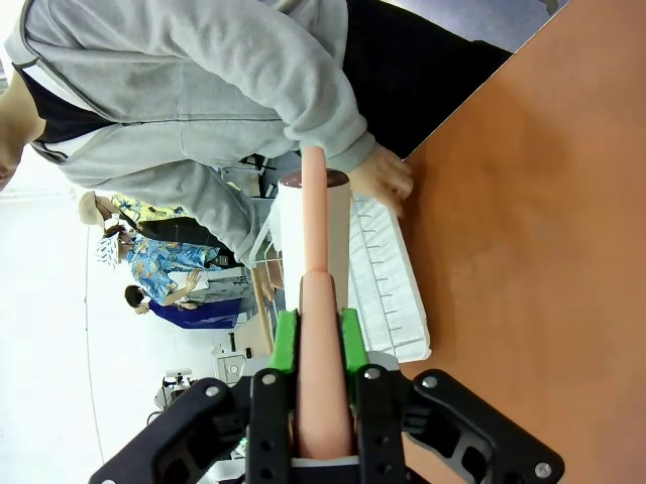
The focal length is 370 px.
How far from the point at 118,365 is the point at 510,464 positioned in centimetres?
546.4

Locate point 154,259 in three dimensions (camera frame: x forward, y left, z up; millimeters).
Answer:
(2010, 1003, -64)

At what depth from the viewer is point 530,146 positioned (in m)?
0.35

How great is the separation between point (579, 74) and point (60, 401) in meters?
5.89

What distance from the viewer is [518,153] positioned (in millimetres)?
362

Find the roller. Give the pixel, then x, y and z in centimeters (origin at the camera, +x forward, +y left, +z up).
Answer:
(315,237), at (16.4, 0.4, 0.5)

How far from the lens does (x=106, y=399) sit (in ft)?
13.82

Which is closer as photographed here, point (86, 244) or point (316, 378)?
point (316, 378)

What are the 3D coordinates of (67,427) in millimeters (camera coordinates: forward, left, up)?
(3839, 3683, -2561)

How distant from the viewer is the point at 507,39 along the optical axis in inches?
41.13

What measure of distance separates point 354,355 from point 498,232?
34.0 cm

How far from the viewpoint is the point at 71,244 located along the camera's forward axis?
4.40 meters

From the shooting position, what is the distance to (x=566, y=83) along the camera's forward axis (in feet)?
0.95

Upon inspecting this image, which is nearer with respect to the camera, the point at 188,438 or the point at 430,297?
the point at 188,438

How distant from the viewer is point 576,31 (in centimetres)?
26.3

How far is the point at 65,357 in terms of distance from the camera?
4070 mm

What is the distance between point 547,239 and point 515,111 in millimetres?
152

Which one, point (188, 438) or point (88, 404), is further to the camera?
point (88, 404)
